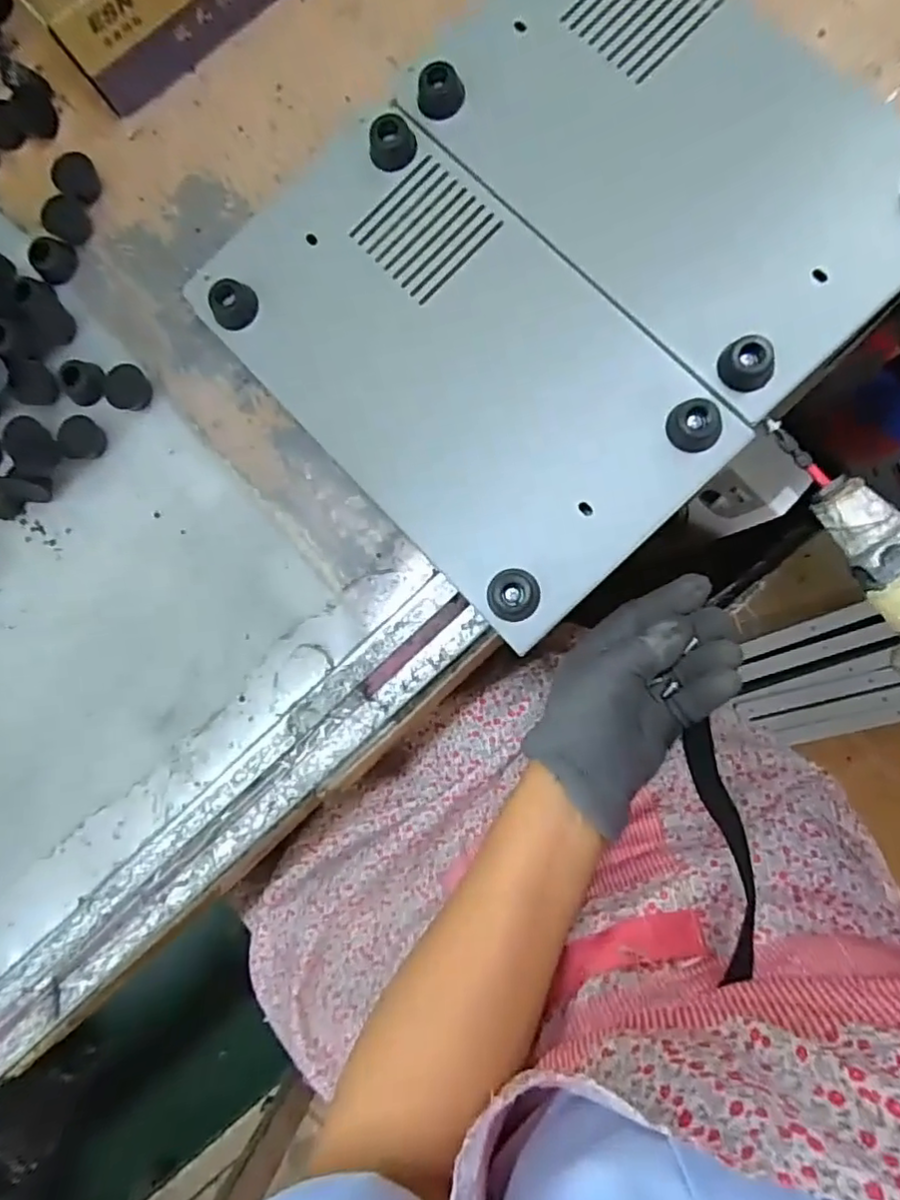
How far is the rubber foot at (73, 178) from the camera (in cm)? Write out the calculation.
Edges: (79, 152), (79, 202)
True span: about 2.9 cm
Apparent span = 202 - 152 = 50 px
Focal length: about 630 px
Distance = focal length * true span / apparent span = 630 * 2.9 / 50 = 36.5 cm
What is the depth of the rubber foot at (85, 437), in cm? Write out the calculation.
Edges: (56, 438), (107, 438)
True span: about 2.9 cm
Apparent span = 107 - 56 = 51 px
Distance = focal length * true span / apparent span = 630 * 2.9 / 51 = 35.8 cm
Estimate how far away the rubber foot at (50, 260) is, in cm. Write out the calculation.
Edges: (28, 260), (78, 260)
True span: about 2.9 cm
Apparent span = 78 - 28 = 50 px
Distance = focal length * true span / apparent span = 630 * 2.9 / 50 = 36.5 cm
